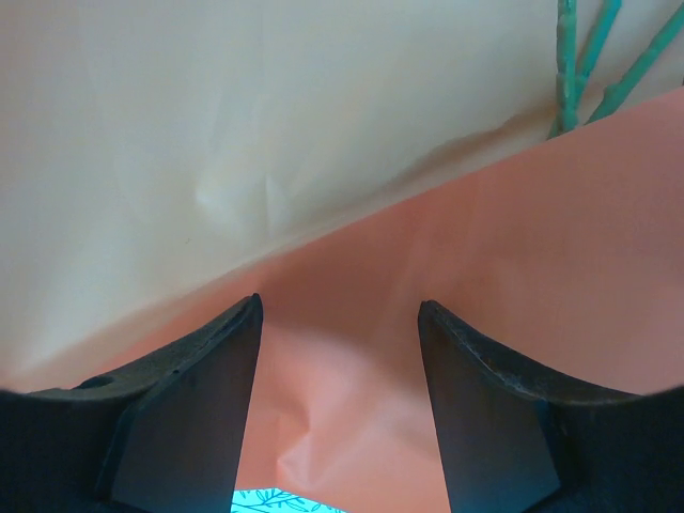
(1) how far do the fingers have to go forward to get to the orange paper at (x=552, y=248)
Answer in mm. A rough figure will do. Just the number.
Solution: 17
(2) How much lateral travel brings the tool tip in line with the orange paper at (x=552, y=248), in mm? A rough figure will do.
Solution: 76 to the right
